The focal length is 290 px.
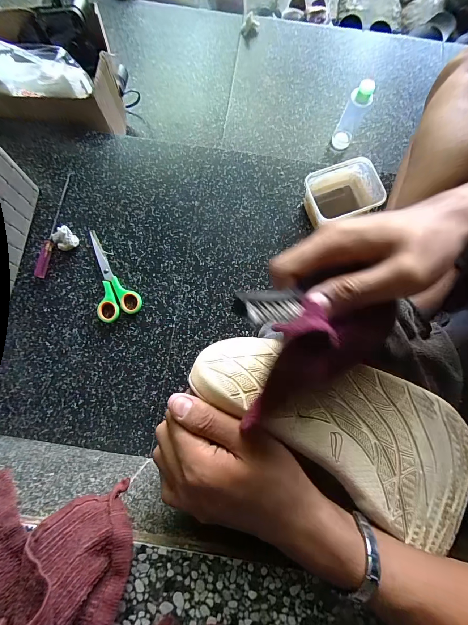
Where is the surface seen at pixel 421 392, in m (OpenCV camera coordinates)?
(0.154, 0.066, 0.237)

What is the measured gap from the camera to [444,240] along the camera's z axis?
0.598 ft

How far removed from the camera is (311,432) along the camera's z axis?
0.712 feet

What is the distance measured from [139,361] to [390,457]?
337mm

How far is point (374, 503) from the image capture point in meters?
0.214

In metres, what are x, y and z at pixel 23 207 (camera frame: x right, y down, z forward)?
(-0.321, -0.160, 0.441)

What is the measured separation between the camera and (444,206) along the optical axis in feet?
0.666

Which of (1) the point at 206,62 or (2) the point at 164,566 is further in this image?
(1) the point at 206,62

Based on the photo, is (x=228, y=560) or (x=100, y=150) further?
(x=100, y=150)

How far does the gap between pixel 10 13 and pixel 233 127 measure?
427mm

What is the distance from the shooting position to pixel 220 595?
0.229 metres

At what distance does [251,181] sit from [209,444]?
42.3cm

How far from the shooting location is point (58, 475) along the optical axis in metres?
0.320

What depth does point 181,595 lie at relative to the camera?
0.749 feet

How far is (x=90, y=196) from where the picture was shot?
18.77 inches

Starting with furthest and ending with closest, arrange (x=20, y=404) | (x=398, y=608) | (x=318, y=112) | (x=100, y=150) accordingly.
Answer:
1. (x=318, y=112)
2. (x=100, y=150)
3. (x=20, y=404)
4. (x=398, y=608)

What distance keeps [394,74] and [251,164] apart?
0.536 meters

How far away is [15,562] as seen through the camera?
0.220m

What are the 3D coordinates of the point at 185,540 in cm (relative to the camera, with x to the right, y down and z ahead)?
(-4.1, 19.1, 24.4)

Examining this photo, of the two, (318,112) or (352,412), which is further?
(318,112)

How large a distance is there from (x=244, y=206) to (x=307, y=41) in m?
0.574

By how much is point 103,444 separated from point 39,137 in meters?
0.518

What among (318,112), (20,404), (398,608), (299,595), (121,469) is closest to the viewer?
(398,608)
